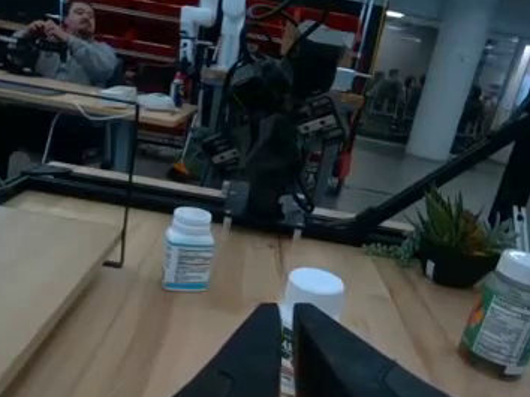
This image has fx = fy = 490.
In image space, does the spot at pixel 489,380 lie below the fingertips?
yes
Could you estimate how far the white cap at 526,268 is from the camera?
about 0.436 metres
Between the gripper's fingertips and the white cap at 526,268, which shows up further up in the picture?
the white cap at 526,268
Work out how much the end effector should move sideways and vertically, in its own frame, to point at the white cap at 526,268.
right by 0.240 metres and down by 0.113 metres
